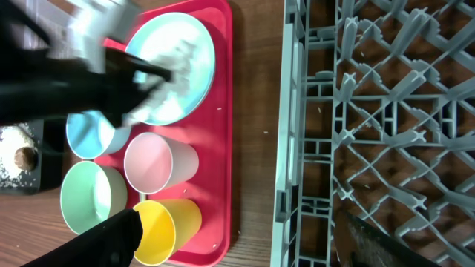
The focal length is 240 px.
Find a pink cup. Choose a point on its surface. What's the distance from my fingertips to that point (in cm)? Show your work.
Where the fingertips would meet: pixel (234, 221), depth ≈ 9.5 cm
Pink cup: pixel (160, 159), depth ≈ 34.7 cm
Ahead = object depth − fingertip depth = 34.7 − 9.5 = 25.2 cm
Right of the fingertips ≈ -10.7 cm
Down from the fingertips ≈ 0.4 cm
Total distance = √(ahead² + right² + down²) = √(25.2² + (-10.7)² + 0.4²) = 27.4 cm
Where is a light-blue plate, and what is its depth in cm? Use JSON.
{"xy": [174, 28], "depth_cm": 40.2}
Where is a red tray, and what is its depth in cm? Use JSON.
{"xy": [202, 130], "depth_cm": 37.0}
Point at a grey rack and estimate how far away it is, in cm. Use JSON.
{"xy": [444, 137], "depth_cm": 24.5}
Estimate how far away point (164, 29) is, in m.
0.407
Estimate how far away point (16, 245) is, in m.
0.514
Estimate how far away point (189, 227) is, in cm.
31.4
